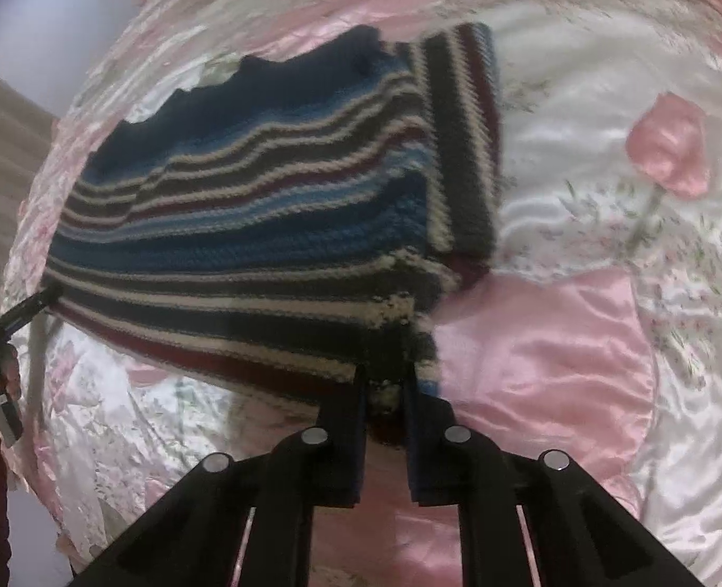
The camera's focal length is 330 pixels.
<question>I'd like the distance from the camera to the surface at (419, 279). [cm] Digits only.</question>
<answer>13.7</answer>
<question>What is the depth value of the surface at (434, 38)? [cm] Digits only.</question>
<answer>16.5</answer>
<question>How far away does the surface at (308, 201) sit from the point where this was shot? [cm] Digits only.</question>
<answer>17.8</answer>
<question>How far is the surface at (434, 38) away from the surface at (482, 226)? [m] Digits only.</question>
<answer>0.149</answer>
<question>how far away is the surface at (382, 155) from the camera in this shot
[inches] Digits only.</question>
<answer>6.4</answer>
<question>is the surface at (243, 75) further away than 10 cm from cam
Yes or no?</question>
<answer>yes</answer>
